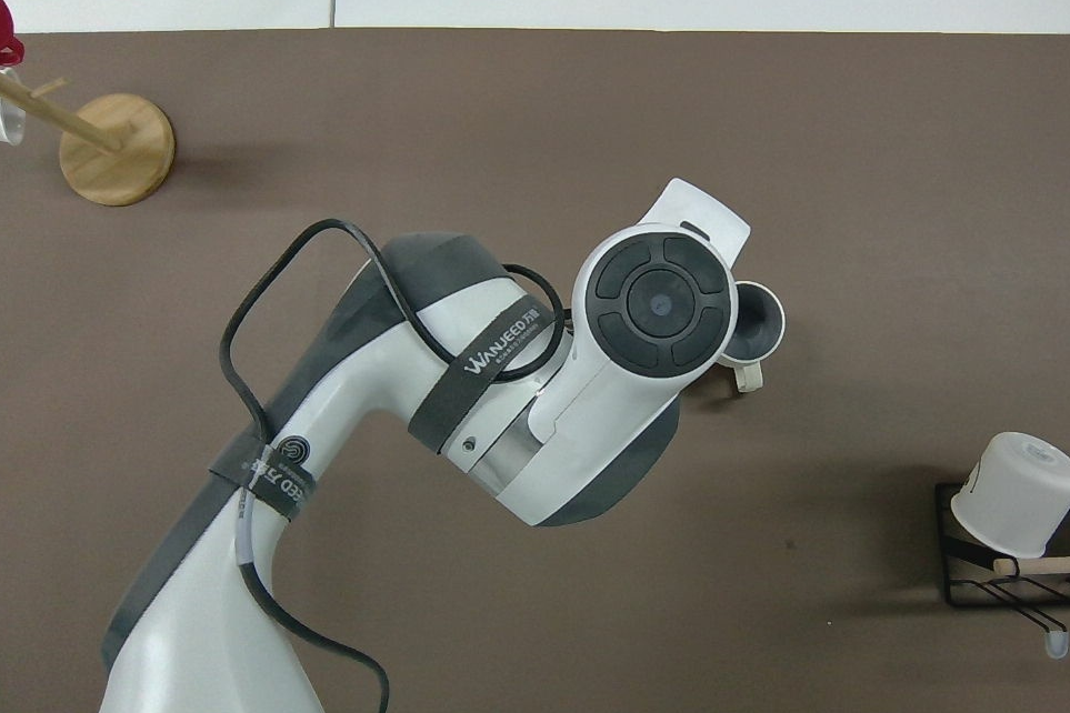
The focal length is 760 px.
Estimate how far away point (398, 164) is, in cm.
88.3
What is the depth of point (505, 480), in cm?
38.8
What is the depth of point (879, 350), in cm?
85.4
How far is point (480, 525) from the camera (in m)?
0.841
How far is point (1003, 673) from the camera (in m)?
0.815
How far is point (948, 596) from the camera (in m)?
0.820
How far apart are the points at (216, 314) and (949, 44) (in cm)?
89.6
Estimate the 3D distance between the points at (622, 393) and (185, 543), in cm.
19.9
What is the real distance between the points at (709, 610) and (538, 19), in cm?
70.4
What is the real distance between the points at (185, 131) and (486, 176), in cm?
35.6
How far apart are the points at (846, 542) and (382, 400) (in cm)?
60.0
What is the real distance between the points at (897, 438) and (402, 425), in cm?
55.0
